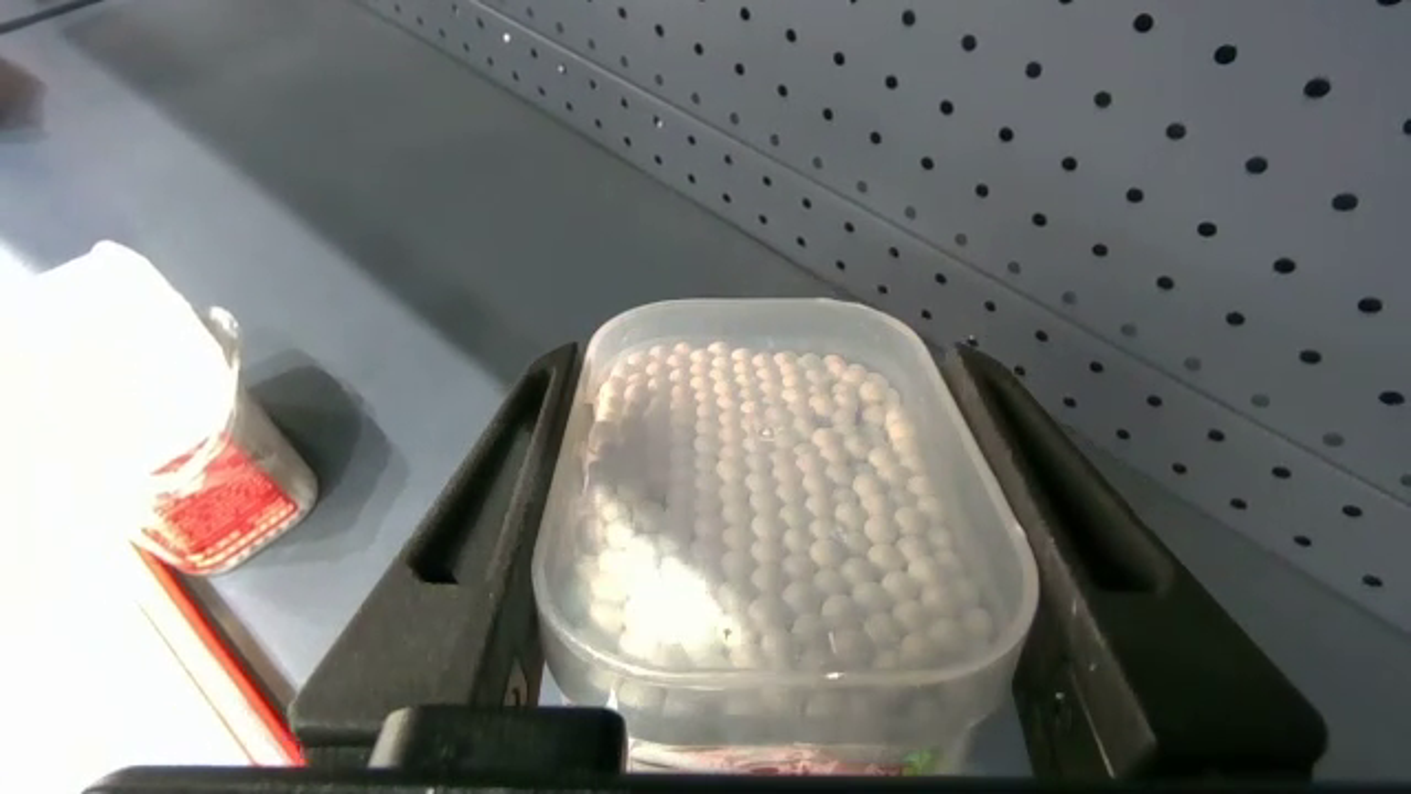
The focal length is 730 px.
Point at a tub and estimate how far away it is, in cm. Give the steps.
Position in the image: (770, 530)
Edge pixels: (539, 535), (1026, 535)
Size in pixels = 1026 - 539 = 487 px
Actual size ~ 6.5 cm
Depth = focal length * actual size / size in pixels = 730 * 6.5 / 487 = 9.7 cm
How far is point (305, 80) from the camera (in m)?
0.493
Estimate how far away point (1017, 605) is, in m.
0.091
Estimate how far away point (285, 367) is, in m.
0.342
